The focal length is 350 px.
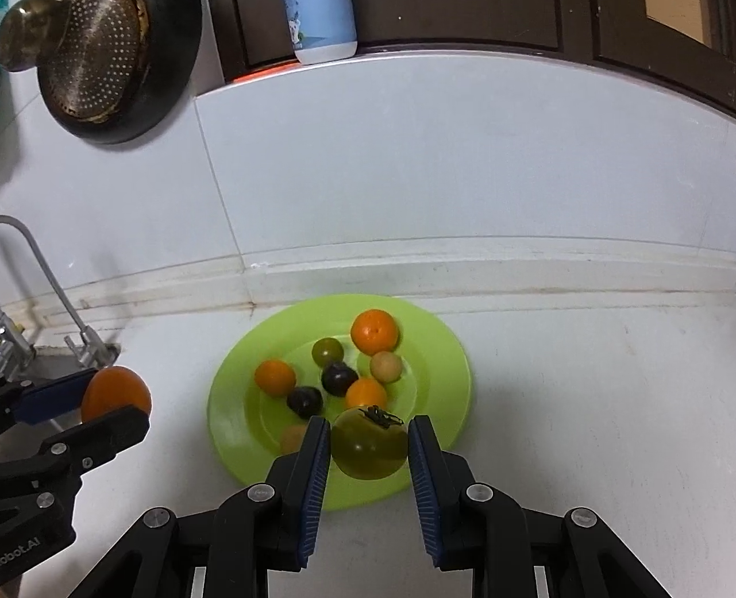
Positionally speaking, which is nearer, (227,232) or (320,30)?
(320,30)

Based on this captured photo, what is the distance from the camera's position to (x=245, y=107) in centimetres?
27.6

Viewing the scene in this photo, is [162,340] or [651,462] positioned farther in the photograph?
[162,340]

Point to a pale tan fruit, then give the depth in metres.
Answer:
(385, 367), 0.272 metres

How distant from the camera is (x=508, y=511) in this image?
0.215 feet

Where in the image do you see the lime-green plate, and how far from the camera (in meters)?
(444, 350), 0.287 meters

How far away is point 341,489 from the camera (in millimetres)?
204

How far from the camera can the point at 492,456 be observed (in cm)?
22.3

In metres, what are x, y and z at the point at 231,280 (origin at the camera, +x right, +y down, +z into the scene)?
(-0.154, -0.023, 0.382)

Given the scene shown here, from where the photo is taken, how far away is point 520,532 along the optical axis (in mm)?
58

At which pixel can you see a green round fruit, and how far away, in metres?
(328, 350), 0.292 metres

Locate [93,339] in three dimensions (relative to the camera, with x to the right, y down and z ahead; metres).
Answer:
(-0.350, 0.043, 0.351)

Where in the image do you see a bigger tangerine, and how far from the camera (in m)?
[374, 331], 0.290 m

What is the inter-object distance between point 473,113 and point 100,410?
1.096ft

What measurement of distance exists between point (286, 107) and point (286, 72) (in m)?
0.034

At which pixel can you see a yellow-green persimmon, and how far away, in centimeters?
(368,442), 11.3 centimeters

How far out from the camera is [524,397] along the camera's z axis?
25.9 cm

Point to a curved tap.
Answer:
(44, 262)

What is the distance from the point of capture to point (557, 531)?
59mm

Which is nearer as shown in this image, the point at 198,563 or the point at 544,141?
the point at 198,563

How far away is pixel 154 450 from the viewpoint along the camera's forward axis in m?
0.252

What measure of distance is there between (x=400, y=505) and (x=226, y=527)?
0.176 m

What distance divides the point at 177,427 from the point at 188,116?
292 millimetres
